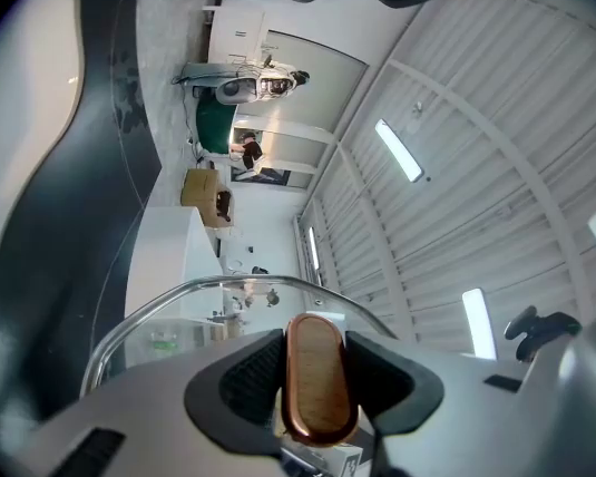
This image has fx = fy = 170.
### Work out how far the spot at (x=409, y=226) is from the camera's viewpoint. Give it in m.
Somewhere near 1.948 m.

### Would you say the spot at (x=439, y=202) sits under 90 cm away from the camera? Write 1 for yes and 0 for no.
0

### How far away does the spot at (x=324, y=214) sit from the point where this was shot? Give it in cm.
Roughly 445.0 cm from the viewpoint.

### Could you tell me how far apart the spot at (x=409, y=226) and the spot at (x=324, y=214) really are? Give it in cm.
Around 265.7 cm.

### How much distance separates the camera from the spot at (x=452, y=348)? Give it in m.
Close to 1.183 m.

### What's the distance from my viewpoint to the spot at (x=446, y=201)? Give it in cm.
Estimated at 143.8 cm.

